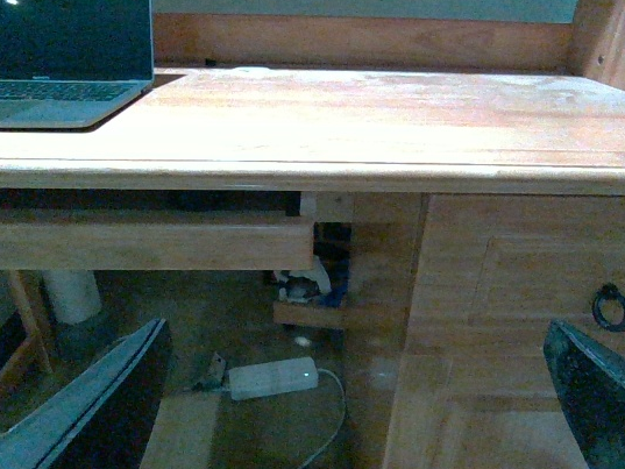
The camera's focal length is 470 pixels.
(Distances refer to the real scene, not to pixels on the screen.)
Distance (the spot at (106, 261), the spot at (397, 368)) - 31.8cm
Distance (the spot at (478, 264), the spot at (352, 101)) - 25.1cm
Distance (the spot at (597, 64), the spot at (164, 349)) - 81.4cm
